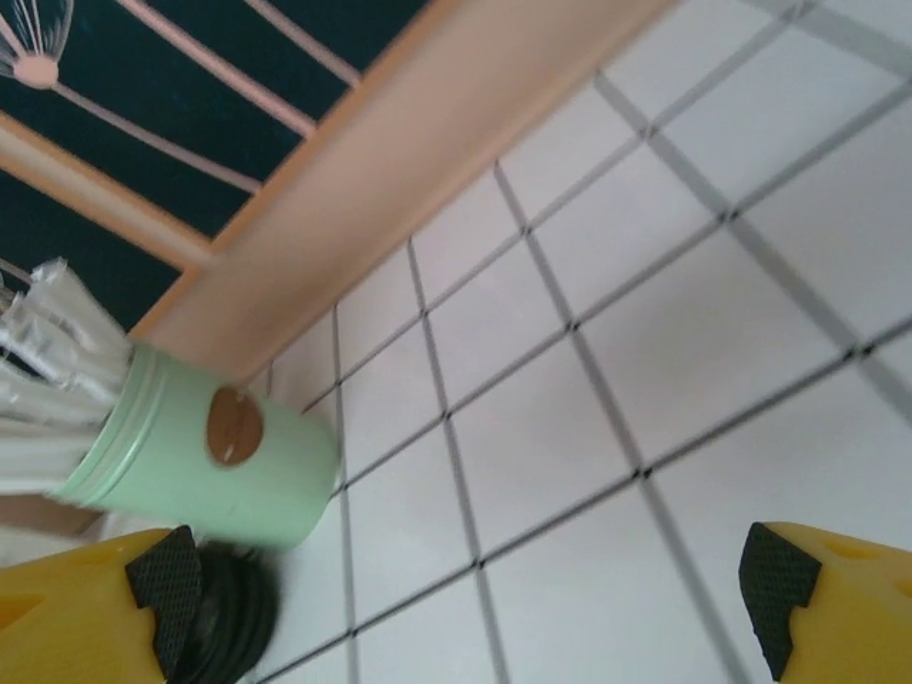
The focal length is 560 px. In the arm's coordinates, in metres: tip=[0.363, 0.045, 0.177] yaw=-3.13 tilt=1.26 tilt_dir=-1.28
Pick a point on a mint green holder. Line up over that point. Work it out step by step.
Mint green holder: pixel (215, 455)
Where the gripper would land: (787, 681)
Offset right in the image: about -0.273 m
Offset up in the image: about 0.146 m
Image right, in the arm's axes = (cos(yaw), sin(yaw)) = (cos(-3.13), sin(-3.13)) = (-1.000, -0.012)
Image up, in the arm's axes = (-sin(yaw), cos(yaw)) = (0.012, -1.000)
Move = offset right * image right + offset up * image up = -0.273 * (-1.000, -0.012) + 0.146 * (0.012, -1.000) = (0.275, -0.143) m
Goal = tip + move = (0.363, 0.045) + (0.275, -0.143) = (0.638, -0.098) m
Distance to move = sqrt(0.275^2 + (-0.143)^2) = 0.310 m
Lined up before the move (within 0.02 m)? 0.310 >= 0.02, so no
